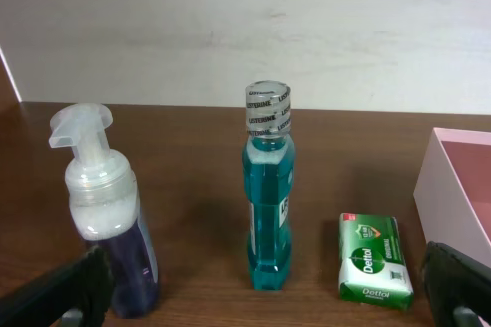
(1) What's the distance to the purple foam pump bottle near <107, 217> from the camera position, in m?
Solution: 0.213 meters
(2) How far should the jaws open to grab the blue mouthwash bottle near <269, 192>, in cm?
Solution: 3.4 centimeters
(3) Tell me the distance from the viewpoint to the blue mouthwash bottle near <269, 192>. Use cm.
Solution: 23.0 centimeters
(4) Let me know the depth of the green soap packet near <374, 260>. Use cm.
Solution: 27.9 centimeters
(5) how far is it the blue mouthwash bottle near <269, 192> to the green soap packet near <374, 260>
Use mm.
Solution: 122 millimeters
